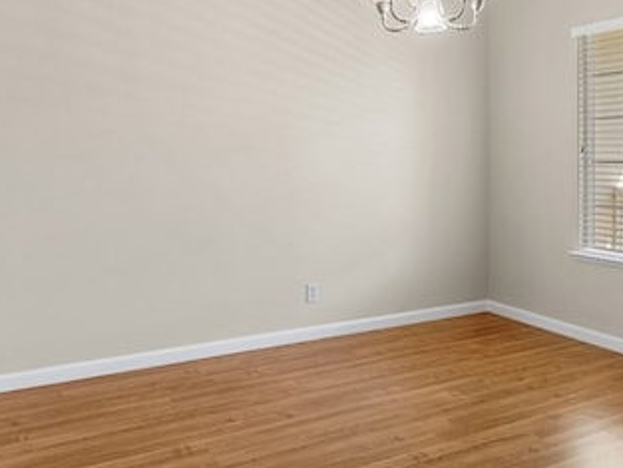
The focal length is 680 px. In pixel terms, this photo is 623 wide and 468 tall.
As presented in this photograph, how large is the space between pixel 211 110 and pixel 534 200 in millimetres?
2440

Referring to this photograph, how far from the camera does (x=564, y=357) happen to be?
4276mm

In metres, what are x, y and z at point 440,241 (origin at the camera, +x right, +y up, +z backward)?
(1.02, -0.06, -5.26)

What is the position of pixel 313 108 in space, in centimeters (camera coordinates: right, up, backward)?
(2, 87, -463)

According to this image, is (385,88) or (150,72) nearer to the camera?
(150,72)

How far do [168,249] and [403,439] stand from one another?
6.21 ft

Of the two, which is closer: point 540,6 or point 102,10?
point 102,10

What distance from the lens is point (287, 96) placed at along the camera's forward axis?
4521 millimetres

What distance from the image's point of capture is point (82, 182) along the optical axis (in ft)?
13.2

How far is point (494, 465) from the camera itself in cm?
289

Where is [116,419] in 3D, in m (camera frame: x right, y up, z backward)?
(-0.93, -0.88, -3.52)

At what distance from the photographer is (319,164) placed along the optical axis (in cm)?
471

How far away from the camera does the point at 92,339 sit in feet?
13.6

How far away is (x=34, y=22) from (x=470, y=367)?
3196 mm

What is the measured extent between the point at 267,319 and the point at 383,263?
0.97 meters

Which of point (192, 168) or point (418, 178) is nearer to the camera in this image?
point (192, 168)

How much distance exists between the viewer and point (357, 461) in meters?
3.00

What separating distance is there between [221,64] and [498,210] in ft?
8.10

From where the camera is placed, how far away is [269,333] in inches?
184

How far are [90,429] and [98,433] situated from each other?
7 centimetres

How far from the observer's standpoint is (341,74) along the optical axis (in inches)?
185
